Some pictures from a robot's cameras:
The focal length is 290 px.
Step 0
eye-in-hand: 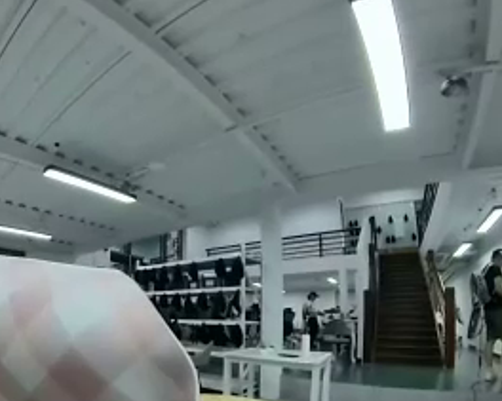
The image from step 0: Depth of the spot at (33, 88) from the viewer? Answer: Around 2.01 m.
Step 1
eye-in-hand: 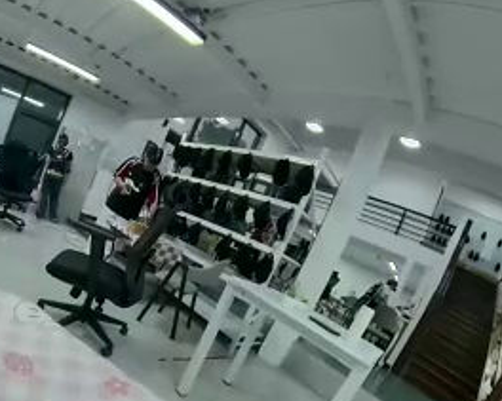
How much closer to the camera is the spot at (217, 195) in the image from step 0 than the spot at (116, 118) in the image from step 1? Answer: 1.71 m.
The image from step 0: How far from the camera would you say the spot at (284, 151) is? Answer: Around 3.34 m.
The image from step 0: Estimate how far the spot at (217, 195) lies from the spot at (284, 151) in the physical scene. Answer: Around 1.37 m.
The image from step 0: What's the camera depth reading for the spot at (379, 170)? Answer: Around 3.51 m.
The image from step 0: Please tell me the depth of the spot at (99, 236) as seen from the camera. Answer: Around 5.33 m.
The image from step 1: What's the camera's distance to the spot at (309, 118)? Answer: Around 3.52 m.
